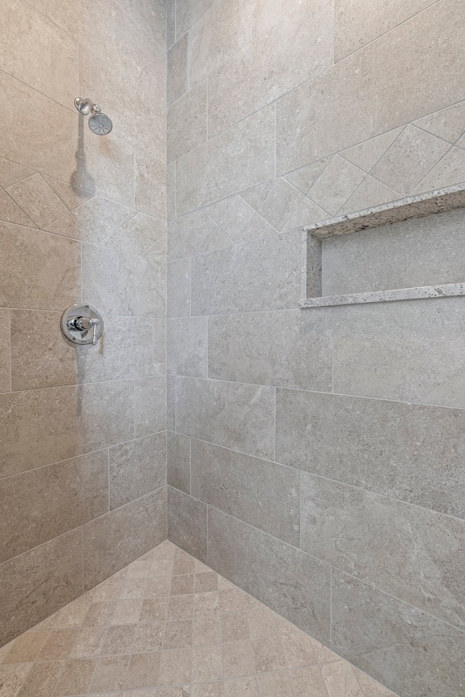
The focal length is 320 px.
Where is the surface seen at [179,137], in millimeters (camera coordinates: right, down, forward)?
(-246, -987, 1501)

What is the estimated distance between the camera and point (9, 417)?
3.54 ft

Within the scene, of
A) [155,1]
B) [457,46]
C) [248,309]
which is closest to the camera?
[457,46]

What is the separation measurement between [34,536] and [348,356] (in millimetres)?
1250

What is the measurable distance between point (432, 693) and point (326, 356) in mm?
949

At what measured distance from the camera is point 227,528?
133 centimetres

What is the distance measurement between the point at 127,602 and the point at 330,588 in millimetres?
781

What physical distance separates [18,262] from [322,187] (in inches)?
41.2

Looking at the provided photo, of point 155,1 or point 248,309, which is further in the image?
point 155,1

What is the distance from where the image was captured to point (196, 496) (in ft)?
4.80

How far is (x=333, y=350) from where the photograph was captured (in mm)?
1028

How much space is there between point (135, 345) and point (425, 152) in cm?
124

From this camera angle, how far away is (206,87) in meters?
1.38

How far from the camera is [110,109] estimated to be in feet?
4.41

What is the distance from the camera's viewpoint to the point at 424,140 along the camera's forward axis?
85cm

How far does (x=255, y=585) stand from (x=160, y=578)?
42 centimetres

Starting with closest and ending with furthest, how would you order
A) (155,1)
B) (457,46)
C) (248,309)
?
1. (457,46)
2. (248,309)
3. (155,1)

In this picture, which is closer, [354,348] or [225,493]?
[354,348]

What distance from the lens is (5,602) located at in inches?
42.1

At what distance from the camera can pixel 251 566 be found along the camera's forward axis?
49.5 inches

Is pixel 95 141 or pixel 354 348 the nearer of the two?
pixel 354 348

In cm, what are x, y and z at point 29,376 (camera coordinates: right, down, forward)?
(-71, 10, 112)

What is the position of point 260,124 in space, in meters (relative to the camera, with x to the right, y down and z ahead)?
(0.10, -0.84, 1.20)
